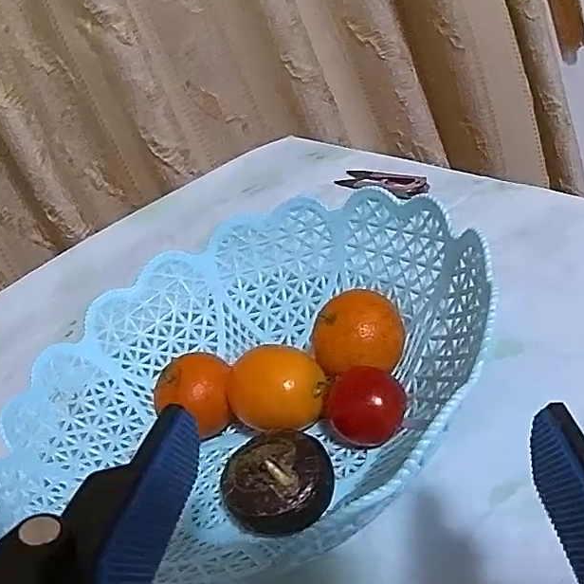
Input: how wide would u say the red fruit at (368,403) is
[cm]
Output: 2.8 cm
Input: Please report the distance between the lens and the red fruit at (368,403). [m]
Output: 0.200 m
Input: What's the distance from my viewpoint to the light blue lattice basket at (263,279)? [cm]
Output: 29.7 cm
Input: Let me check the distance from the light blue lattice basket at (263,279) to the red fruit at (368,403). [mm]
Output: 118 mm
